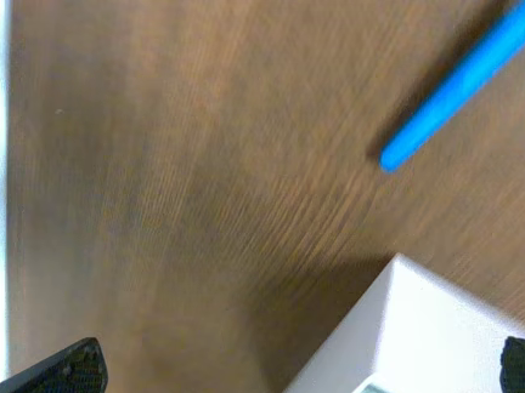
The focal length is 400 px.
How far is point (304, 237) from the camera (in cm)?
24.9
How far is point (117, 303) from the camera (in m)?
0.34
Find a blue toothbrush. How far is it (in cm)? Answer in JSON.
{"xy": [520, 23], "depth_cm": 15.2}
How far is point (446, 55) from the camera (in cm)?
17.9
